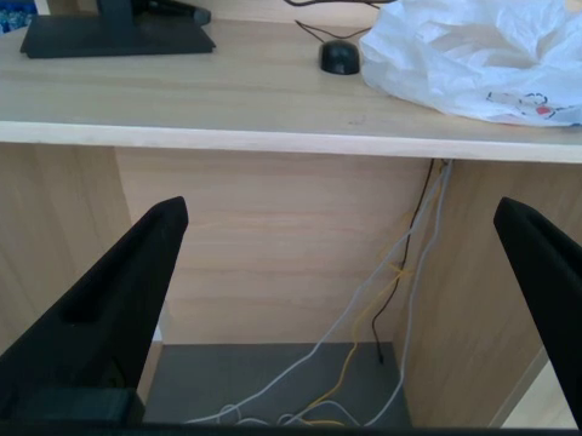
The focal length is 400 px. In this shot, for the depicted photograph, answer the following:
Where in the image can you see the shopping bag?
(503, 55)

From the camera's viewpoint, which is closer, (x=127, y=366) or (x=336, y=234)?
(x=127, y=366)

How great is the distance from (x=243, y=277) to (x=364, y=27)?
0.702 m

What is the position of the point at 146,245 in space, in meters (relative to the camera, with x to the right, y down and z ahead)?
(-0.038, 0.007, 0.105)

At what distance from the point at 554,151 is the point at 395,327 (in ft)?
3.211

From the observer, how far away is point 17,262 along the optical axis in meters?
0.609

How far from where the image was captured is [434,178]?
2.925ft

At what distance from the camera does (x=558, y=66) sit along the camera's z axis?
37.1cm

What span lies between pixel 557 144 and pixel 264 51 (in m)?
0.400

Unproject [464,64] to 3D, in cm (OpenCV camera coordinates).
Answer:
(15.0, -13.2, 33.8)

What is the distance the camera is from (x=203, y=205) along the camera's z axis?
3.179 feet

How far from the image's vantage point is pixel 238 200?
963 millimetres

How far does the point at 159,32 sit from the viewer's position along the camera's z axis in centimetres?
57.8

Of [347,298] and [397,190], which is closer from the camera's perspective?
[397,190]

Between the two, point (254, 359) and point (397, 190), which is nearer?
point (397, 190)

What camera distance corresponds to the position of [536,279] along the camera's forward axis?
0.104 metres

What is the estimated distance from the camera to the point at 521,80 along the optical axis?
356 mm

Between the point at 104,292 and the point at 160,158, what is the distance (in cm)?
85.4

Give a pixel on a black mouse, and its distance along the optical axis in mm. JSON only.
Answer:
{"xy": [340, 57], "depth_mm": 514}
